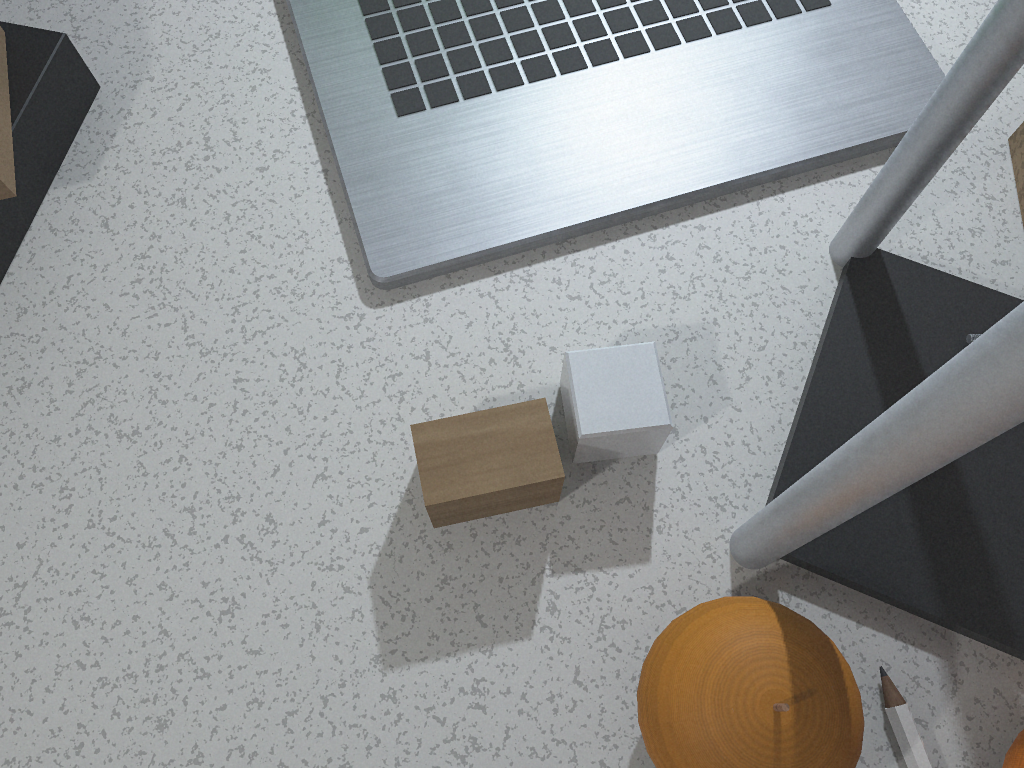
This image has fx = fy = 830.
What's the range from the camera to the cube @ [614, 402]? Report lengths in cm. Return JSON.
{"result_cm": 36.4}
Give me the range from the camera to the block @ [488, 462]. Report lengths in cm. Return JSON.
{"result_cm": 35.0}
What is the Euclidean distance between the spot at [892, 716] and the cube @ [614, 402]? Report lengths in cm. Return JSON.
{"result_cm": 17.6}
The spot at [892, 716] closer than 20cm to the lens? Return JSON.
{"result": false}
